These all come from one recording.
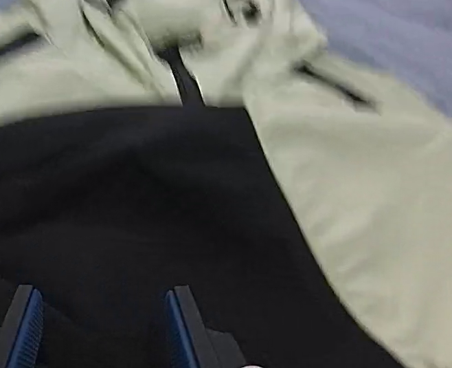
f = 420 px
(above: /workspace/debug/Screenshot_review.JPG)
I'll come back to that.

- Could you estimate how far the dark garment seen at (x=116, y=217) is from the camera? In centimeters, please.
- 16.7 cm.
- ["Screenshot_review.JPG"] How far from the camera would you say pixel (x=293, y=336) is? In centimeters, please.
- 16.1 cm.
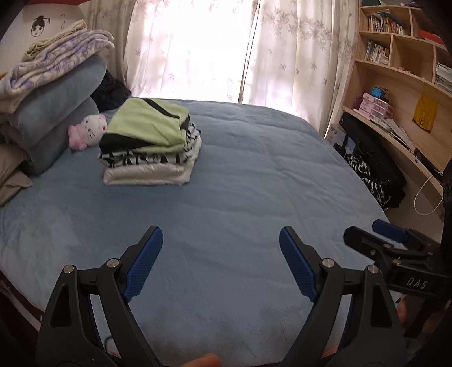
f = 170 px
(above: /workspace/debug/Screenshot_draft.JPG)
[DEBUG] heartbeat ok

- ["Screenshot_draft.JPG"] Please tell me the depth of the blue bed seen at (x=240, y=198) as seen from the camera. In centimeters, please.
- 58.5 cm.
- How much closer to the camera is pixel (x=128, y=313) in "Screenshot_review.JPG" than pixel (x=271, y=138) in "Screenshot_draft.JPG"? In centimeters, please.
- 86.3 cm.
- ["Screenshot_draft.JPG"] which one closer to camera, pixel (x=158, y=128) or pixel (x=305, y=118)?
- Pixel (x=158, y=128).
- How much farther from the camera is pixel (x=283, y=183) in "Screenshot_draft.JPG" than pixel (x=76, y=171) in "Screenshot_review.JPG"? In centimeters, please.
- 50.7 cm.
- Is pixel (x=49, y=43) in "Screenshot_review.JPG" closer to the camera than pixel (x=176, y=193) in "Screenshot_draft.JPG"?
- Yes.
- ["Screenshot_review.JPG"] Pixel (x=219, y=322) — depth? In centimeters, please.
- 15.1 cm.
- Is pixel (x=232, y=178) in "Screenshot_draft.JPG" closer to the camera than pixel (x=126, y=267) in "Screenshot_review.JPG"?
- No.
